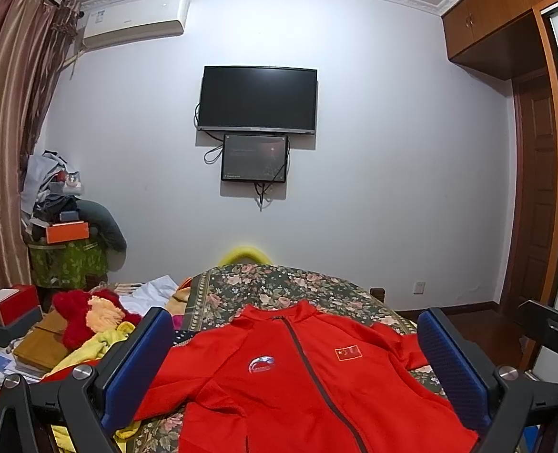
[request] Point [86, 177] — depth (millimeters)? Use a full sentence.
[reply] Seen from the camera, point [86, 177] lies at a depth of 1782 mm.
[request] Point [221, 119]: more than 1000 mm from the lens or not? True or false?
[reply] True
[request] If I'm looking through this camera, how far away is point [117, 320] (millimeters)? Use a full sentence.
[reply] Measured from the camera, point [117, 320] is 742 mm away.
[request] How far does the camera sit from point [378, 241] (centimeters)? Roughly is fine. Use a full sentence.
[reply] The distance from the camera to point [378, 241] is 192 cm.
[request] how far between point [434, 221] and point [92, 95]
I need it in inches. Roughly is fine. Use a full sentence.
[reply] distance from point [434, 221] to point [92, 95] is roughly 106 in
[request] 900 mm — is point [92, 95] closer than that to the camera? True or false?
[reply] False
